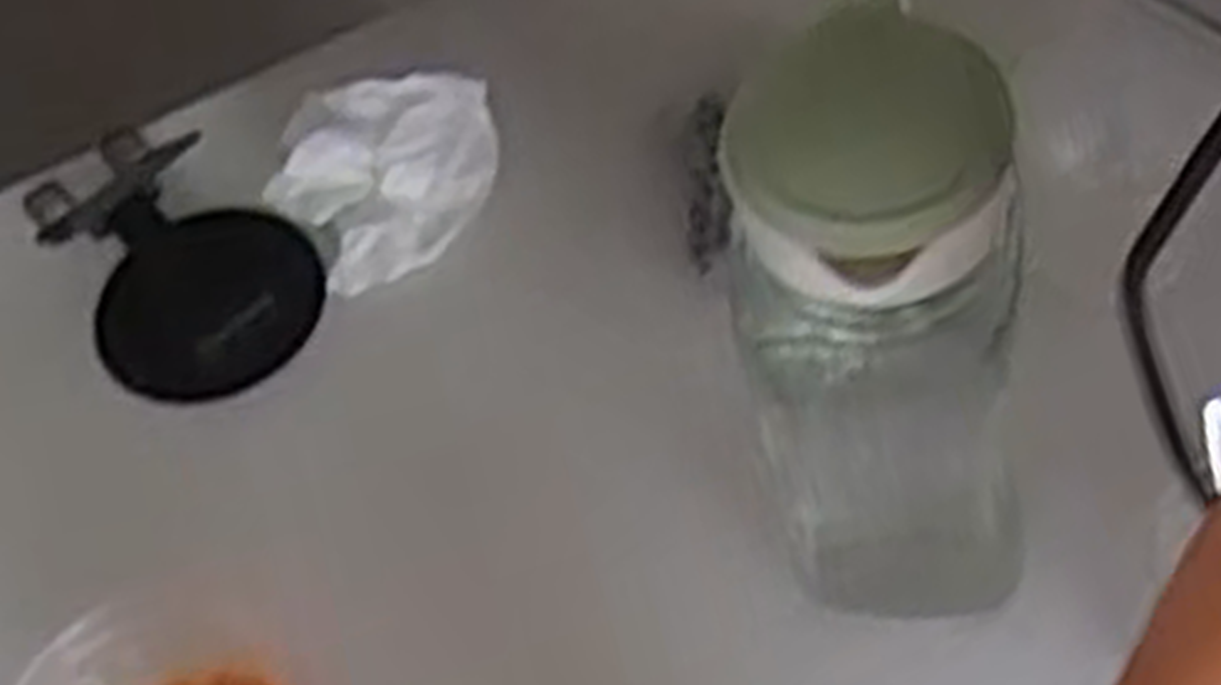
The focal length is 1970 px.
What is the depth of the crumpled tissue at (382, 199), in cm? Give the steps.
Opposite edges: (265, 184), (494, 184)
True span ≈ 9.2 cm
Span in pixels = 494 − 265 = 229 px
Distance from the camera = focal length × true span / span in pixels = 1970 × 9.2 / 229 = 79.1 cm
